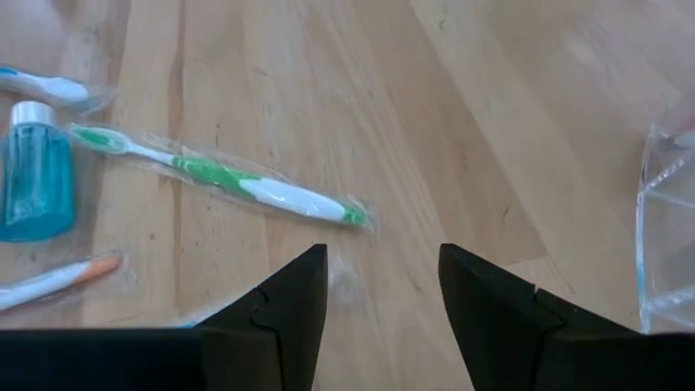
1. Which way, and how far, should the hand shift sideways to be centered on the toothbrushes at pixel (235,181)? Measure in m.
left 0.076 m
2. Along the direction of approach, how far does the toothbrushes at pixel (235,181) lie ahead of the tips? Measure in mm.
approximately 94 mm
